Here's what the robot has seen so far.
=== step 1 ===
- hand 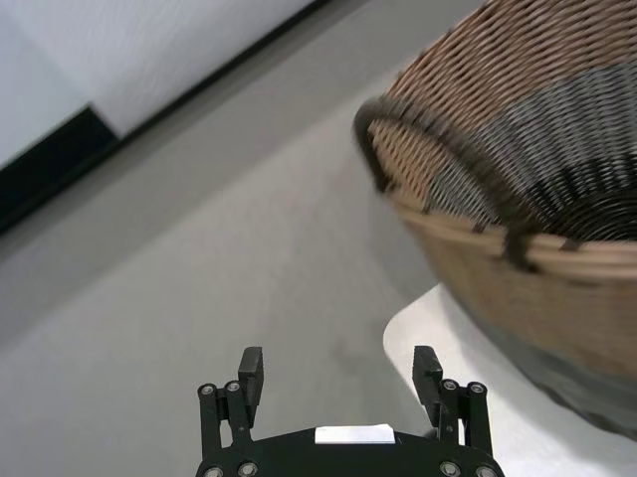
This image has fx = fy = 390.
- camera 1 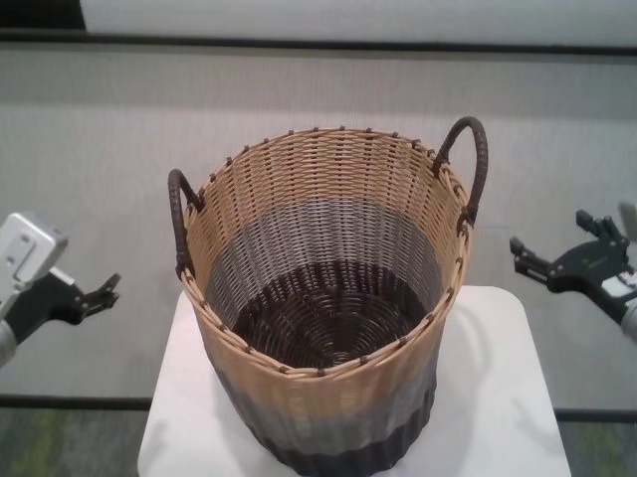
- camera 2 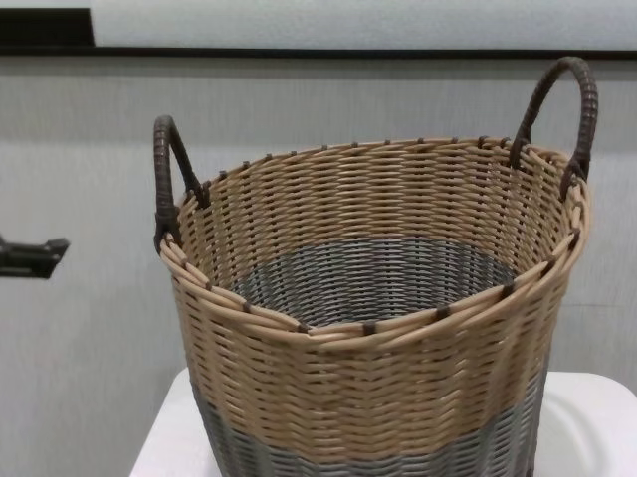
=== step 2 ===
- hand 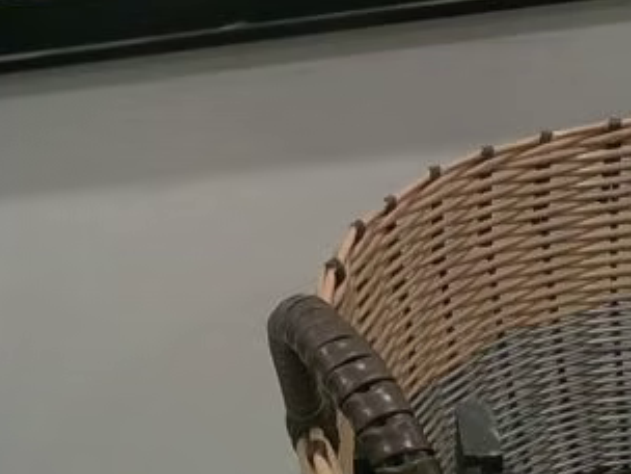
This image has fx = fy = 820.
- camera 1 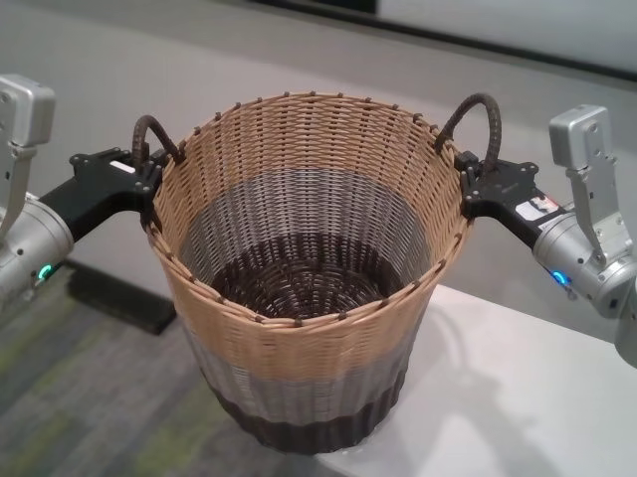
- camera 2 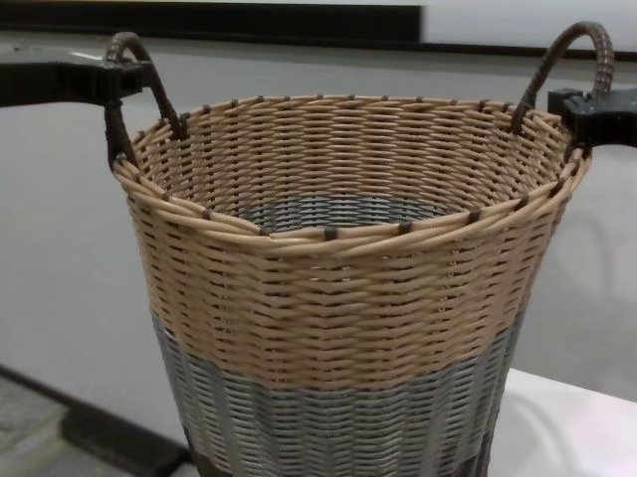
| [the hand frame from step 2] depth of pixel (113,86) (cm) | 46.8 |
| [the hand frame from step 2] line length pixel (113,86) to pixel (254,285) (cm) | 16.4 |
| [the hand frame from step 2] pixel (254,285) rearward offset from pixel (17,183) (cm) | 8.0 |
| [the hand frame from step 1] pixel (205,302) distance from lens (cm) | 61.2 |
